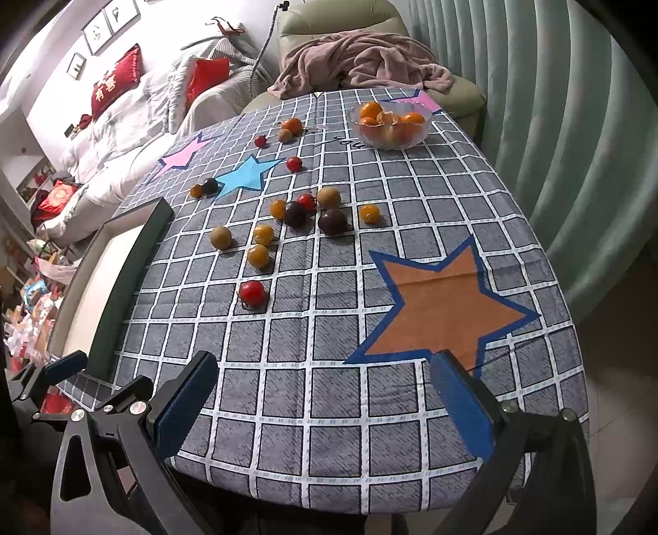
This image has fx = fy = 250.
Question: Need the camera-distance difference: the spot at pixel (347, 277) minus the spot at pixel (353, 428).
a) 4.1 inches
b) 6.0 inches
c) 2.8 inches
d) 8.9 inches
Answer: c

Question: how far apart the table at (329, 411) and the spot at pixel (127, 353)
a) 9.4 inches
b) 4.7 inches
c) 2.4 inches
d) 18.8 inches
Answer: a

Question: How far is the spot at pixel (114, 289) away from the spot at pixel (254, 334)?
a) 13.1 inches
b) 8.1 inches
c) 21.0 inches
d) 5.1 inches
Answer: b

Question: Do you think the table at (329, 411) or the spot at pixel (127, 353) is closer to the camera?
a) the table at (329, 411)
b) the spot at pixel (127, 353)
Answer: a

Question: Is the spot at pixel (114, 289) or the spot at pixel (193, 463) the nearer one?
a) the spot at pixel (114, 289)
b) the spot at pixel (193, 463)
Answer: b

Question: The spot at pixel (353, 428) from the spot at pixel (347, 277), distance?
a) 9.8 inches
b) 2.4 inches
c) 19.8 inches
d) 4.9 inches
Answer: d

Question: Distance of the spot at pixel (254, 334) from the lens?
a) 3.7 inches
b) 8.1 inches
c) 17.5 inches
Answer: b

Question: How far is the spot at pixel (193, 463) to the spot at pixel (328, 184)?
a) 22.8 inches
b) 12.8 inches
c) 7.2 inches
d) 4.1 inches
Answer: b

